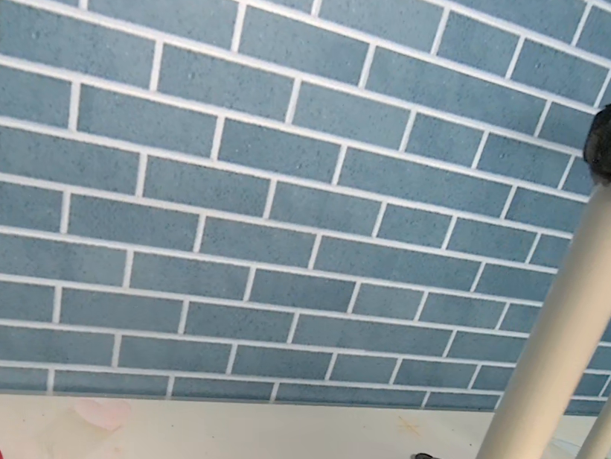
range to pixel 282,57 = 46.7 cm
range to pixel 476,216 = 61.2 cm
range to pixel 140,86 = 41.8 cm
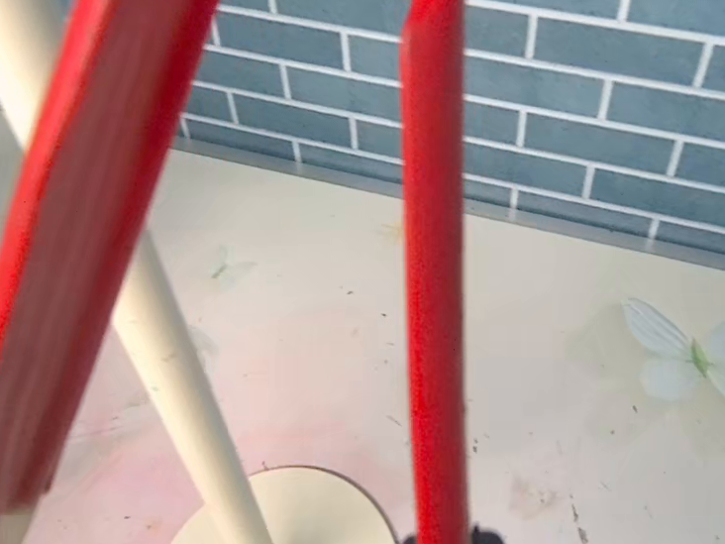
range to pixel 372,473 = 45.2 cm
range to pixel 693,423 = 45.4 cm
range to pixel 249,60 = 60.8 cm
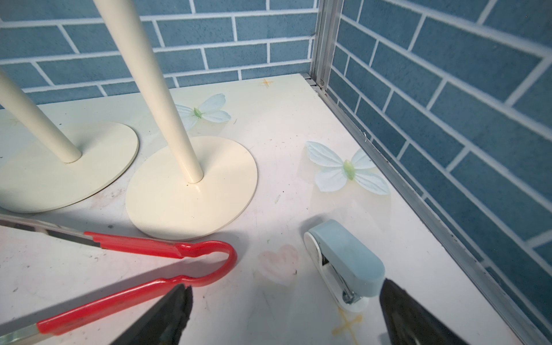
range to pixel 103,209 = 20.1 cm
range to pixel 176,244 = 16.8 cm
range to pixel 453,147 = 23.0 cm
